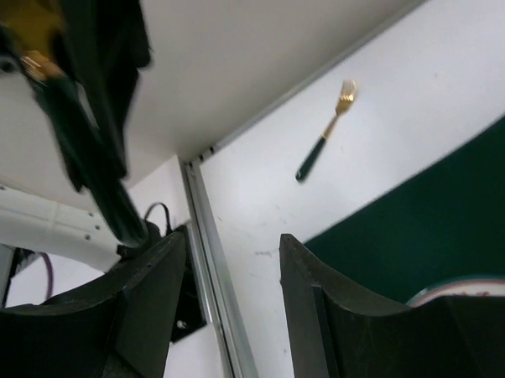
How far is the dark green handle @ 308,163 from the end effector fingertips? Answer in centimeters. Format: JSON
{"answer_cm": 40}
